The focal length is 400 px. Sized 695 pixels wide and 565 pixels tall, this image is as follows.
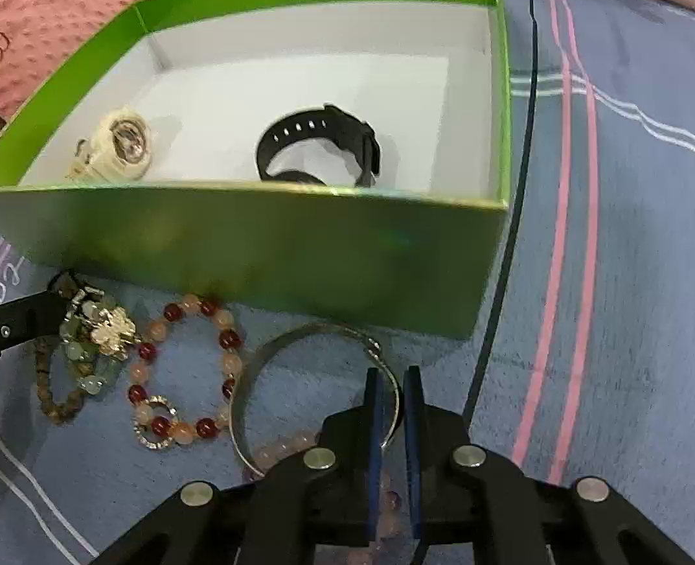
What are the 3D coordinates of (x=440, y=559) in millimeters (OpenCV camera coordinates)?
(27, 89, 102)

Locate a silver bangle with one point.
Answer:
(308,367)

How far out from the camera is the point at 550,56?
21.4 cm

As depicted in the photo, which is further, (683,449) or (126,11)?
(126,11)

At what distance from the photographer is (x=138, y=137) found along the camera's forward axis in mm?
206

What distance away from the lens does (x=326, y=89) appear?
0.23 metres

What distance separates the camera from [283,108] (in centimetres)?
22.2

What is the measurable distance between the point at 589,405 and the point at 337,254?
10.1 centimetres

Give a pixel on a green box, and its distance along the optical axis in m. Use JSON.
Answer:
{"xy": [269, 251], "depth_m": 0.113}

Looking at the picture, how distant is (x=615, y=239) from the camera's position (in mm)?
145

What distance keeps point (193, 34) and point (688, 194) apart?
35.4cm

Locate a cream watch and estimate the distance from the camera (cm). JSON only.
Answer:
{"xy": [115, 148], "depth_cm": 18.9}

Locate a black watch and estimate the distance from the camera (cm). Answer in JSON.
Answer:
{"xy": [322, 141], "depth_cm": 20.0}

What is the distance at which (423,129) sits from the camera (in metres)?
0.19

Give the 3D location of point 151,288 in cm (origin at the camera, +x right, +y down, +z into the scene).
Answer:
(-9.3, 0.3, 17.2)

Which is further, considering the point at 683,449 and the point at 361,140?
the point at 361,140

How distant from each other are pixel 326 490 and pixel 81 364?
0.14m

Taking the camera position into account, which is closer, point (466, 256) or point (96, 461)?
point (466, 256)

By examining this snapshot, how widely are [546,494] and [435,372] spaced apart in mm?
70

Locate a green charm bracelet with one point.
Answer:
[101, 335]

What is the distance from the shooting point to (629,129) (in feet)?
0.58

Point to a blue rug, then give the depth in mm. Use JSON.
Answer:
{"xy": [690, 278], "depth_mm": 129}

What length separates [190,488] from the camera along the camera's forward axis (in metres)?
0.07
